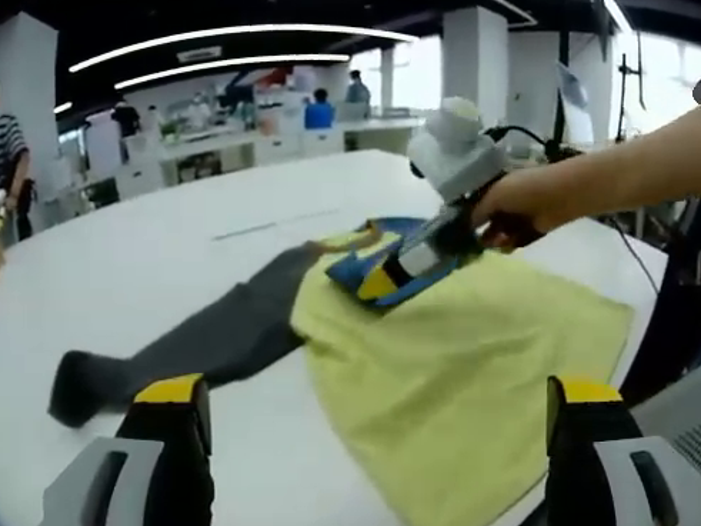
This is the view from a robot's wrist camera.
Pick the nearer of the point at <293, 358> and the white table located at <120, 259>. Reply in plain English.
Between the point at <293, 358> and the white table located at <120, 259>, the one that comes first in depth is the point at <293, 358>.

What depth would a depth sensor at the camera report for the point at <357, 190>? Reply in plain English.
The z-distance from the camera to the point at <357, 190> is 0.731 metres.

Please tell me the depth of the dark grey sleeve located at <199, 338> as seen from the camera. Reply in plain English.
In this image, the depth of the dark grey sleeve located at <199, 338> is roughly 0.295 metres.

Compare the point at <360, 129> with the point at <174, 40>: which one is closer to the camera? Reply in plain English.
Of the point at <360, 129> and the point at <174, 40>, the one in front from the camera's view is the point at <360, 129>.

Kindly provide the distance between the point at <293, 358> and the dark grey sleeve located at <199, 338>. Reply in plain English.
The Euclidean distance from the point at <293, 358> to the dark grey sleeve located at <199, 338> measures 0.113 metres.

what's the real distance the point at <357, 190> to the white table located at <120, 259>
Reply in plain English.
As the crow flies, the point at <357, 190> to the white table located at <120, 259> is 0.567 metres.

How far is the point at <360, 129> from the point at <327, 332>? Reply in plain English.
The estimated distance from the point at <327, 332> to the point at <360, 129> is 2.724 metres.

